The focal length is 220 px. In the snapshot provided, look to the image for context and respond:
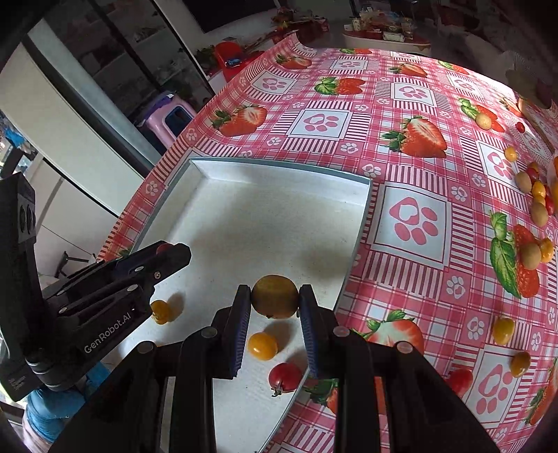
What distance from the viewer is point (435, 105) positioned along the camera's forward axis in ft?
0.662

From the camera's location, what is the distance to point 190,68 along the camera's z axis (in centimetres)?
131.9

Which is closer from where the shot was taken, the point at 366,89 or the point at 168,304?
the point at 168,304

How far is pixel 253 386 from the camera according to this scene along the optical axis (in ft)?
0.445

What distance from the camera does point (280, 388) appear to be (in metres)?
0.114

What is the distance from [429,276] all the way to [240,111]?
341 millimetres

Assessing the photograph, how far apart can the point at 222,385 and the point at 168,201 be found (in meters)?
0.198

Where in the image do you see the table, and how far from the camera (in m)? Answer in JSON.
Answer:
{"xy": [412, 115], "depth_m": 0.204}

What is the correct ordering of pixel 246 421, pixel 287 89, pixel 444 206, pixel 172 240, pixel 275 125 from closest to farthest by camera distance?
pixel 246 421, pixel 444 206, pixel 172 240, pixel 275 125, pixel 287 89

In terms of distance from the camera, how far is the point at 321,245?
0.563 feet

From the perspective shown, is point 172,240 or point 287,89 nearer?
point 172,240

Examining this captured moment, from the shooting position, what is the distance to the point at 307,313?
88 mm

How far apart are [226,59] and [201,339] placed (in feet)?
7.114

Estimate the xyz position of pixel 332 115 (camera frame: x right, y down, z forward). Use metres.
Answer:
(0.080, -0.165, 0.247)

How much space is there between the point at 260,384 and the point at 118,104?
5.626 feet

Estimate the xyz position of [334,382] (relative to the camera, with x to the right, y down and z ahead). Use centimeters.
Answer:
(4.3, 10.2, 12.3)

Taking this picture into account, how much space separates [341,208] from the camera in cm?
17.9

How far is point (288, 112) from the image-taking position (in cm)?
28.0
